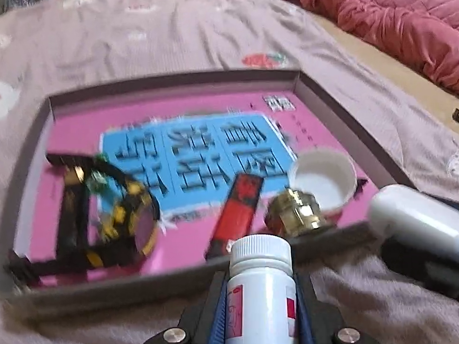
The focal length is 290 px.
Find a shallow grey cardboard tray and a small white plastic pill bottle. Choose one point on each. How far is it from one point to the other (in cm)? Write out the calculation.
Shallow grey cardboard tray: pixel (31, 178), depth ≈ 17.9 cm
Small white plastic pill bottle: pixel (261, 300), depth ≈ 9.5 cm
Gap in the image plane ≈ 19.6 cm
Depth gap = 17.9 − 9.5 = 8.4 cm
Total distance = √(gap in the image plane² + depth gap²) = √(19.6² + 8.4²) = 21.3 cm
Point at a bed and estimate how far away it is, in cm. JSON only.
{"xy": [172, 32], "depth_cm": 43.1}
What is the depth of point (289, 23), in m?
0.564
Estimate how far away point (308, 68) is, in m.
0.414
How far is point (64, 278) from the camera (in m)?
0.142
